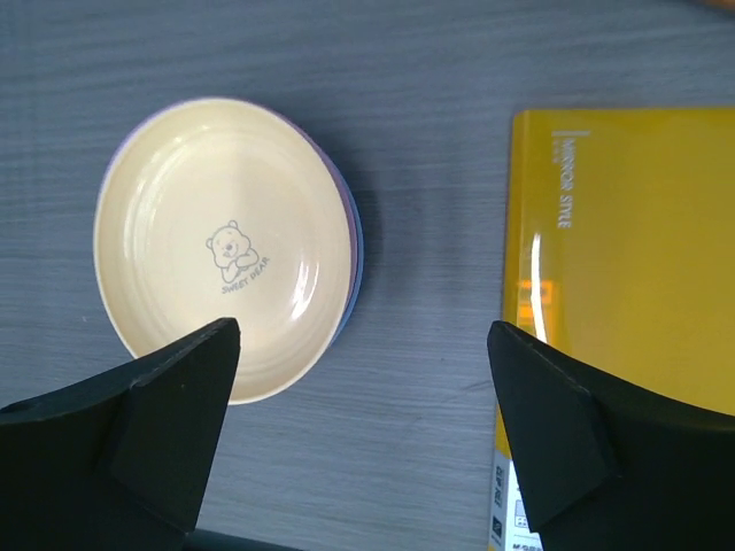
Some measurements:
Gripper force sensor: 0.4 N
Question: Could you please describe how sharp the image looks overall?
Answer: Slightly soft, but clear enough

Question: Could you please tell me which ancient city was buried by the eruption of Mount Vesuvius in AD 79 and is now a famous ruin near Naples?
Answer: Pompeii was buried by the eruption of Mount Vesuvius in AD 79.

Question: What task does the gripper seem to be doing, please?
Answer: It seems to be reaching towards items on a table, perhaps to pick one up, though the exact task isn't clear.

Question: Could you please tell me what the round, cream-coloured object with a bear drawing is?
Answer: It is a shallow plate or dish, sitting on top of a stack.

Question: I'd like the distance from the camera to the spot at pixel [508, 351]. Reply in plain English.
Answer: Close to 0.131 meters.

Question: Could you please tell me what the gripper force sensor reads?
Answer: 0.4 N

Question: How far does the camera sit from the yellow notebook near [626, 277]? Reply in plain English.
Answer: Maybe 0.266 meters.

Question: Give me the range from the camera to the spot at pixel [356, 454]. Reply in plain English.
Answer: The camera is 0.337 meters from the spot at pixel [356, 454].

